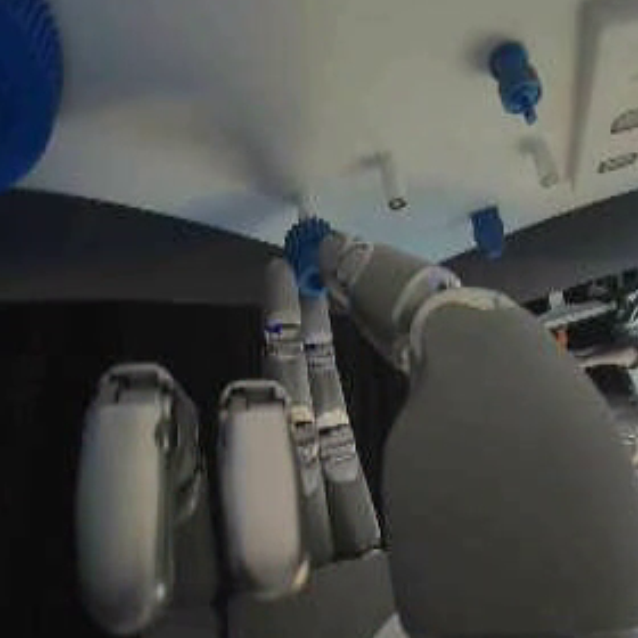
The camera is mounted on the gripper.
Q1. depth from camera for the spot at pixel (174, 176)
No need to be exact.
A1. About 11cm.

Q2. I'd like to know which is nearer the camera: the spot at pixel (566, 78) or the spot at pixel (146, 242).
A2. The spot at pixel (566, 78).

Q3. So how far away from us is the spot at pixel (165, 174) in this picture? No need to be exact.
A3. About 11cm.

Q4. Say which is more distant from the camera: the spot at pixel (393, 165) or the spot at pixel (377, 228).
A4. The spot at pixel (377, 228).

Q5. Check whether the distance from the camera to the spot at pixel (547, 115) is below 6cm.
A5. No.

